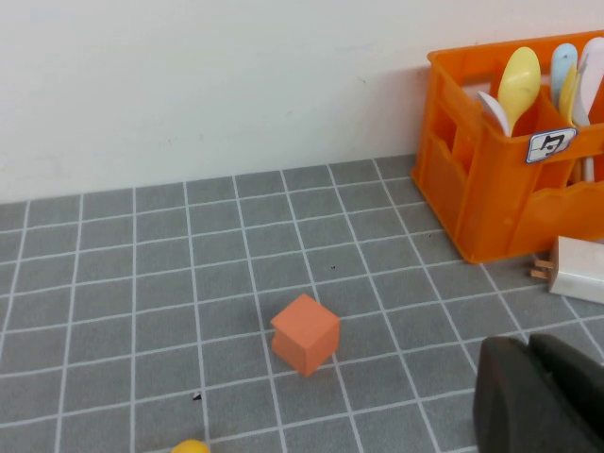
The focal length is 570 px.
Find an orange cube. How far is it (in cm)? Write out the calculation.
Pixel: (306, 333)
Edges: (283, 360), (326, 308)
Span in the image = sqrt((326 - 283)**2 + (360 - 308)**2) = 67 px
True span ~ 5.3 cm
Distance from the camera = focal length * true span / span in the image = 570 * 5.3 / 67 = 45.1 cm
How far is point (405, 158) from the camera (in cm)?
63.0
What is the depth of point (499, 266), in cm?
51.1
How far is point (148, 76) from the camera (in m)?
0.514
